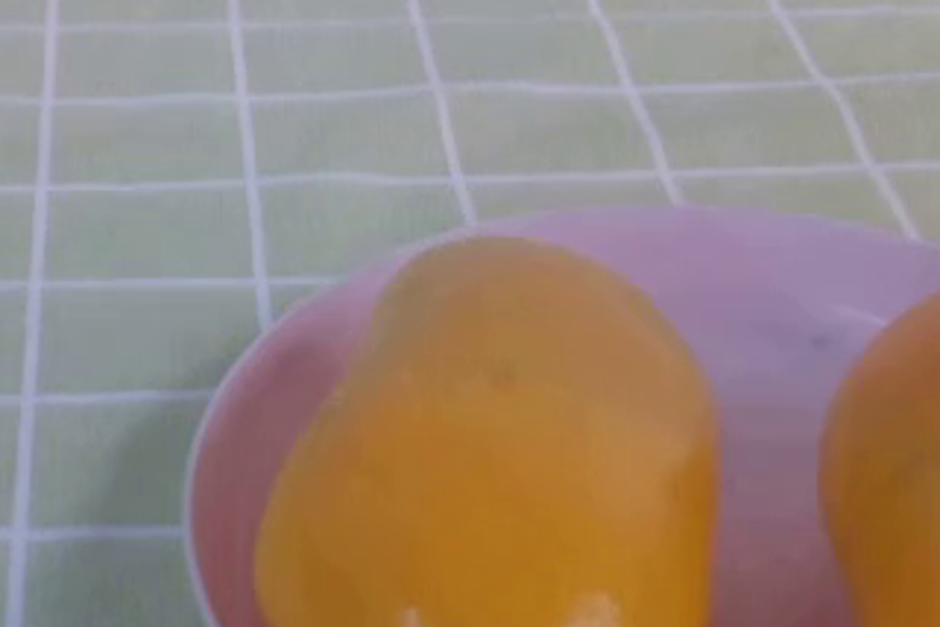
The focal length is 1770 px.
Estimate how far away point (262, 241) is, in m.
0.386
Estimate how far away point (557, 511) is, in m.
0.231
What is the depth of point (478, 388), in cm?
24.8
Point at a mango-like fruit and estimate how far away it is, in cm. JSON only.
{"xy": [493, 511], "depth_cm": 23.2}
